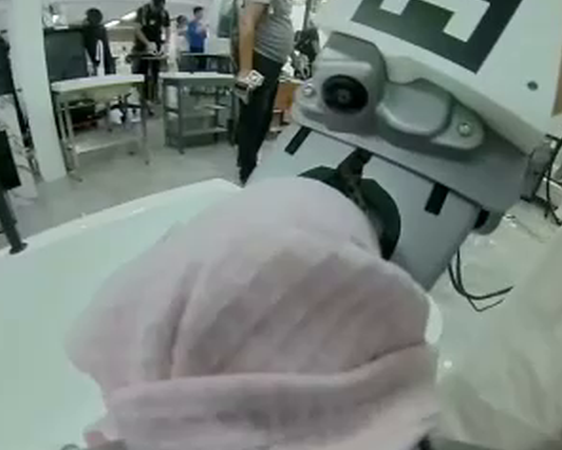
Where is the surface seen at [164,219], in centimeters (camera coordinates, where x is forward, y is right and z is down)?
(77.9, -32.5, -2.3)

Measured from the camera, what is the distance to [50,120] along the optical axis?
2.290 metres

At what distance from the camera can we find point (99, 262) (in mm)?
669

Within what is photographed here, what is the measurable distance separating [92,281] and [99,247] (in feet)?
0.305

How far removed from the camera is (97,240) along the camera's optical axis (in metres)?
0.664

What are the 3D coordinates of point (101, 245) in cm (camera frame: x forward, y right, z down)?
(67.0, -46.0, 3.8)

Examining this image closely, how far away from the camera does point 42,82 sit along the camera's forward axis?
6.902ft

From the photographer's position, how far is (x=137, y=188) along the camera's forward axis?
2471 millimetres

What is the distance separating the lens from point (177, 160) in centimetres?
315.8

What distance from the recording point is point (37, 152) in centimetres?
228.9

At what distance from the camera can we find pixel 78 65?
2540 millimetres

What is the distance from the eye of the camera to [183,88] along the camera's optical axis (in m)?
3.035

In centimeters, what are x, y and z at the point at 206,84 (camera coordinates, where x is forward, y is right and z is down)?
(316.9, -83.0, -161.6)
